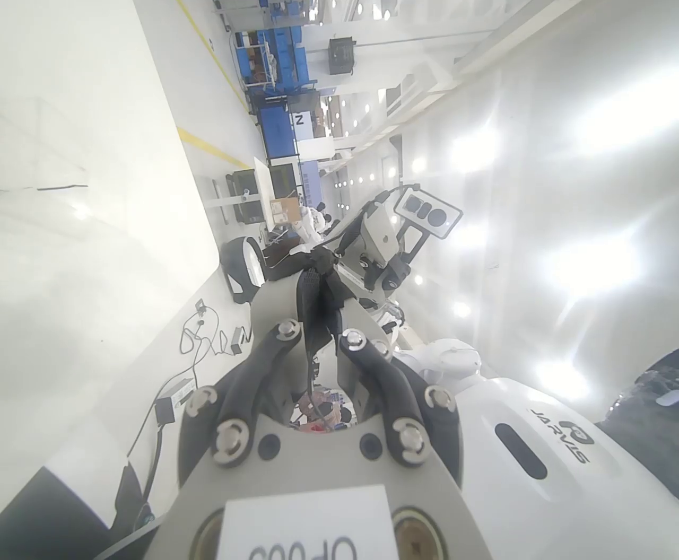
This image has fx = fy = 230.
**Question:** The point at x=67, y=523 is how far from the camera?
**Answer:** about 43.1 centimeters

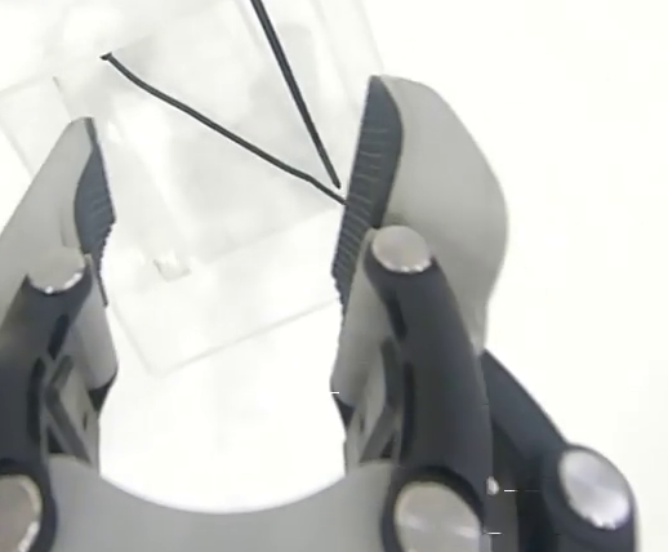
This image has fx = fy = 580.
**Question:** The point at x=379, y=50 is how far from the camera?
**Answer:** about 17.7 centimeters

